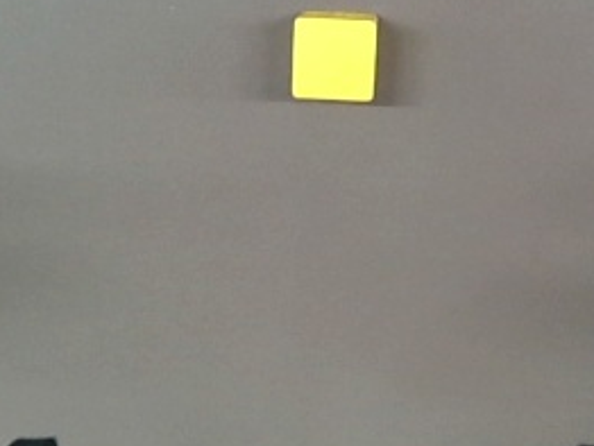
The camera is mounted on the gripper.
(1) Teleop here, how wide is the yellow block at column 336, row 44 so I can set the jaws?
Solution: Around 1.9 inches.
